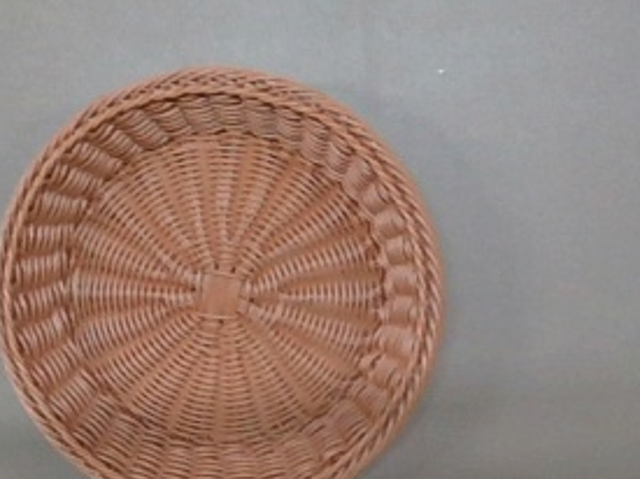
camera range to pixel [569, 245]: 0.635 m
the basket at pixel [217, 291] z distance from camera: 0.631 m
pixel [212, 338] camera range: 0.632 m
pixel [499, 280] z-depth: 0.636 m
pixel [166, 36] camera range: 0.630 m
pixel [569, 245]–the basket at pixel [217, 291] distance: 0.248 m
